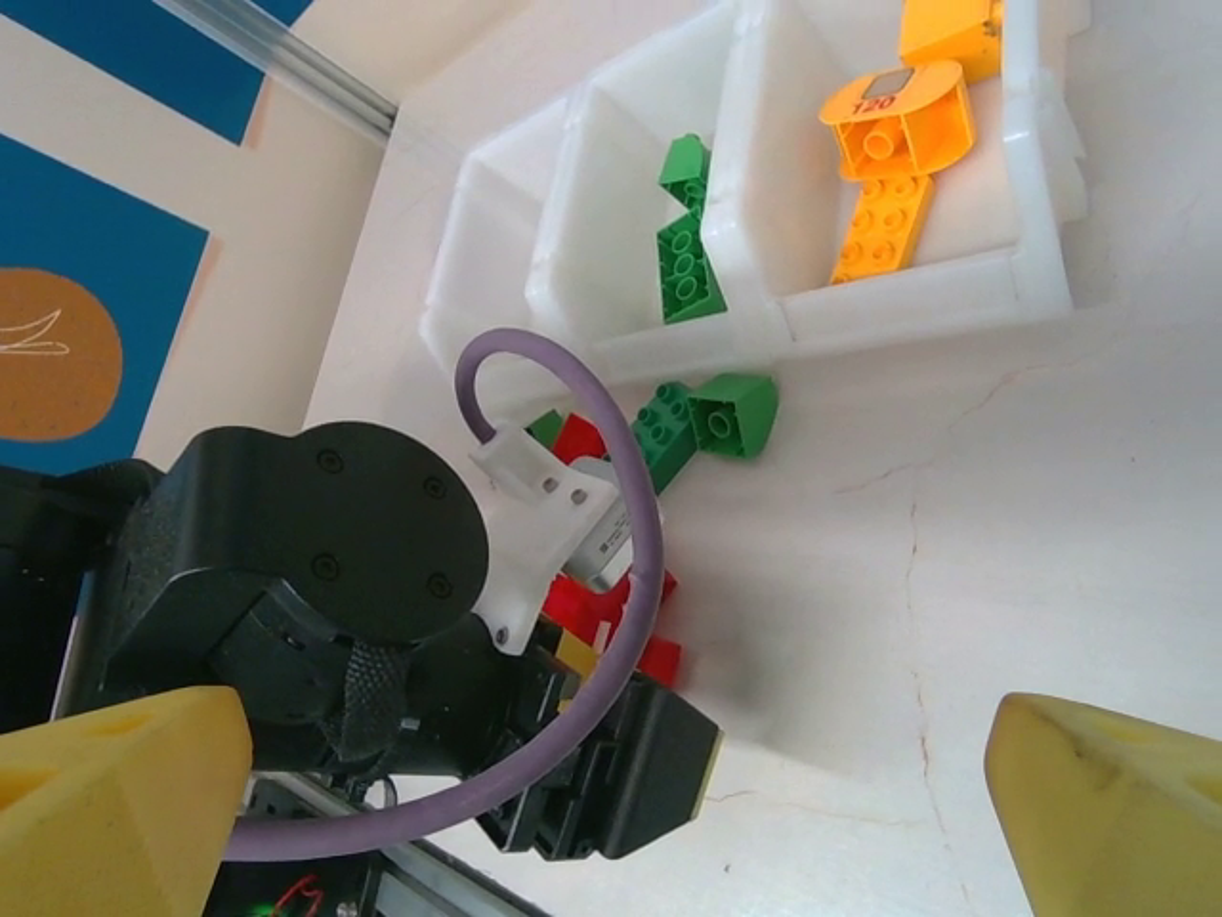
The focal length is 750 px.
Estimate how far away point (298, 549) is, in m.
0.16
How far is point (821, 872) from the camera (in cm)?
28.5
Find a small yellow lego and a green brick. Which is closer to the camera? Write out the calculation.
Small yellow lego: pixel (902, 123), depth ≈ 31.2 cm
Green brick: pixel (663, 430), depth ≈ 38.1 cm
Comparison: 31.2 < 38.1
Answer: small yellow lego
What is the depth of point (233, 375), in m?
0.81
